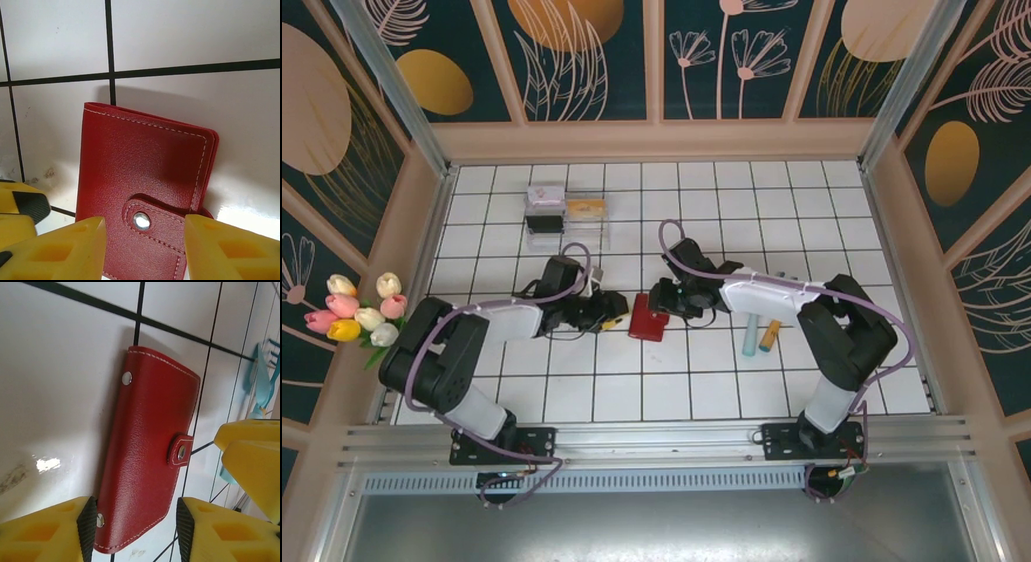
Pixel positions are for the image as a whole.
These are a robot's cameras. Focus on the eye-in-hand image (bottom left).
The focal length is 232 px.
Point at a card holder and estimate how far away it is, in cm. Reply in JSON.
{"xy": [149, 451], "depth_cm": 12.4}
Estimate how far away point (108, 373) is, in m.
0.11
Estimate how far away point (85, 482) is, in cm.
11.8
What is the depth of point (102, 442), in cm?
12.0
